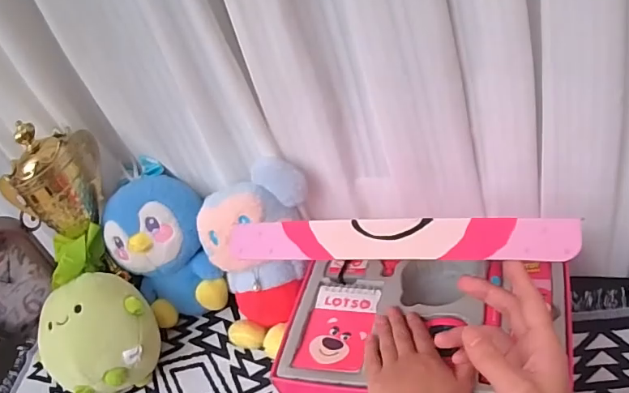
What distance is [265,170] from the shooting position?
569 millimetres

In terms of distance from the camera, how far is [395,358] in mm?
459

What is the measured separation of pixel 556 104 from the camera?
0.43 meters

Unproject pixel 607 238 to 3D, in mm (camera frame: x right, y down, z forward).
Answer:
(340, 37, 509)

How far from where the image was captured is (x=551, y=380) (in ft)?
0.91

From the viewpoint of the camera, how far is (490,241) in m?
0.37

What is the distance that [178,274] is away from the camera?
65.2 centimetres

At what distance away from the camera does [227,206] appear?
591 millimetres

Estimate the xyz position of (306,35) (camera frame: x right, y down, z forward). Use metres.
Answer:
(-0.012, -0.162, 0.480)

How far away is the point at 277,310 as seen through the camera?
0.60 meters

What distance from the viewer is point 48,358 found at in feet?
1.89

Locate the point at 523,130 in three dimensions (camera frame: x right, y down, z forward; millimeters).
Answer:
(208, -75, 473)
